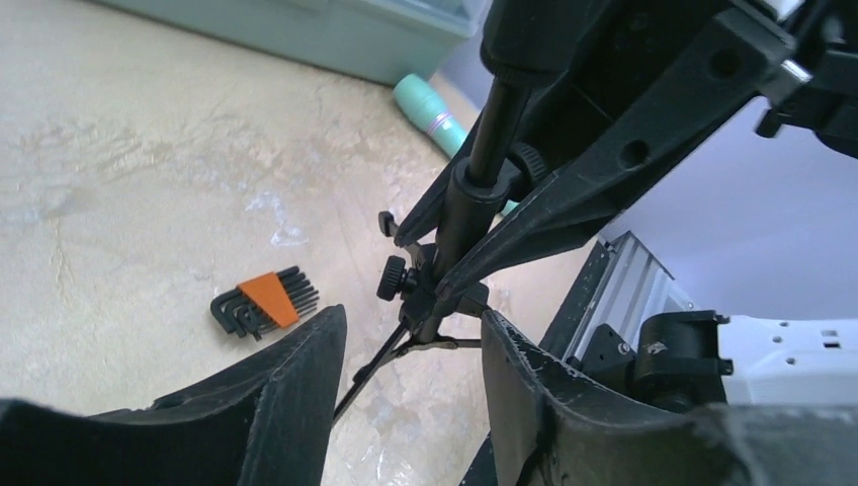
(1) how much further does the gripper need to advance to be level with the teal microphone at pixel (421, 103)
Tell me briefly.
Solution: About 0.380 meters, forward only.
